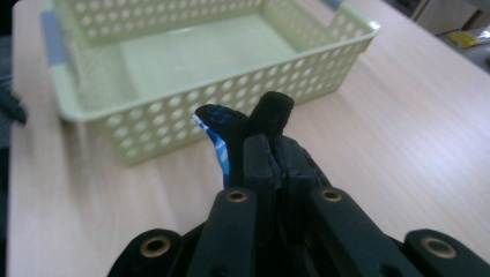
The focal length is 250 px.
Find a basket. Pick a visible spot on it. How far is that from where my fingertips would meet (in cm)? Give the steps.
Where the fingertips would meet: at (264, 153), depth ≈ 11.2 cm
Basket: at (151, 58), depth ≈ 32.3 cm
Forward = object depth - fingertip depth = 32.3 - 11.2 = 21.1 cm
Right of the fingertips ≈ -12.8 cm
Down from the fingertips ≈ -11.0 cm
Distance = √(forward² + right² + down²) = √(21.1² + (-12.8)² + (-11.0)²) = 27.0 cm
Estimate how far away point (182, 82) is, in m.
0.30
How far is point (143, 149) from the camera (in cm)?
22.1
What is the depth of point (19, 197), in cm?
21.0
